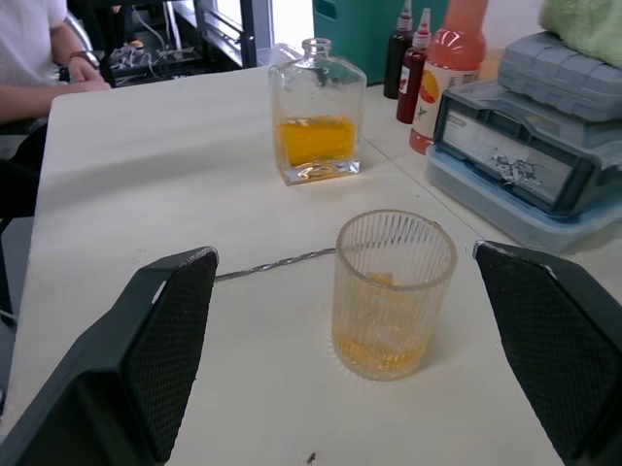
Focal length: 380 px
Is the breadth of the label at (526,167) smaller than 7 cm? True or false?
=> True
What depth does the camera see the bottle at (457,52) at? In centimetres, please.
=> 40.5 cm, roughly.
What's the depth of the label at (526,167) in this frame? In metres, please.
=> Roughly 0.340 m.
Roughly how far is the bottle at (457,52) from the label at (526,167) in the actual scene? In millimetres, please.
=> About 154 mm.
